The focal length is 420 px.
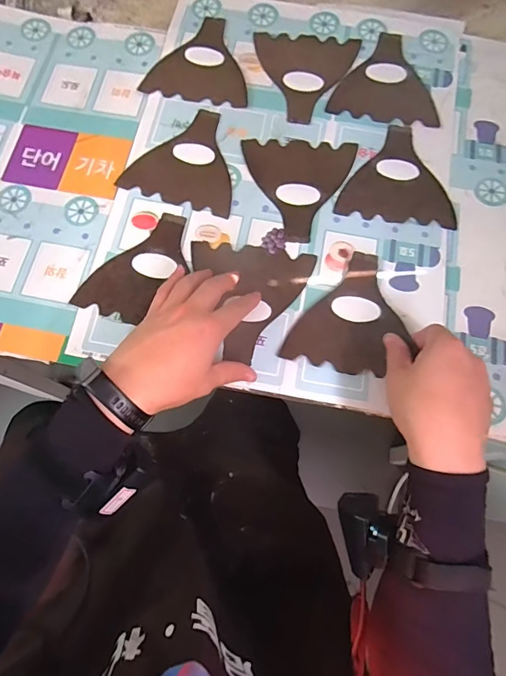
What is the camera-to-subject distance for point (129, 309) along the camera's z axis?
0.452 m

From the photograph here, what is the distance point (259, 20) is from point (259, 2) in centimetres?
2.9

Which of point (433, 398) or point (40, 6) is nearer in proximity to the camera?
point (433, 398)

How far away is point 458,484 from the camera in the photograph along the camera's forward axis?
318 mm

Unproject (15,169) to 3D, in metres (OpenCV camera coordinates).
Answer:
(-0.284, -0.202, 0.507)

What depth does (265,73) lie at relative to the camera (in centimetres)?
53.6

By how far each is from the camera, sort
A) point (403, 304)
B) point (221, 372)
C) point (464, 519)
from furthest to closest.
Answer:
point (403, 304)
point (221, 372)
point (464, 519)

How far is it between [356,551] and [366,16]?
64.0 centimetres

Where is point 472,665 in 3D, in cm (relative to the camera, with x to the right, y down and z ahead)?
(16.2, 24.2, 31.3)

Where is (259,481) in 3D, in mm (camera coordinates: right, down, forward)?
(9, 201, 593)

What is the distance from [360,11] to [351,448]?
89.7 cm

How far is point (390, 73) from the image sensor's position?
53.3 centimetres

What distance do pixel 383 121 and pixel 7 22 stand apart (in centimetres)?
51.3

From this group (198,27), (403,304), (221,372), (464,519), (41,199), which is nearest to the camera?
(464,519)

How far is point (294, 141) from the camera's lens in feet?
1.670

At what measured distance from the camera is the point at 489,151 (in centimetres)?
51.0

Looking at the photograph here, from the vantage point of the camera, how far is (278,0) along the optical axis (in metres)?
0.571

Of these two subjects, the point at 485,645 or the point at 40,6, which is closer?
the point at 485,645

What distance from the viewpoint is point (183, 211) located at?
48.6 cm

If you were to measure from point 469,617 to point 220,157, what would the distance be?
0.501 metres

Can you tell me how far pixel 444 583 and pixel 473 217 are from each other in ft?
1.243

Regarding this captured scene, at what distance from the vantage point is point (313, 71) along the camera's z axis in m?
0.535

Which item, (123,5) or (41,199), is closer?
(41,199)
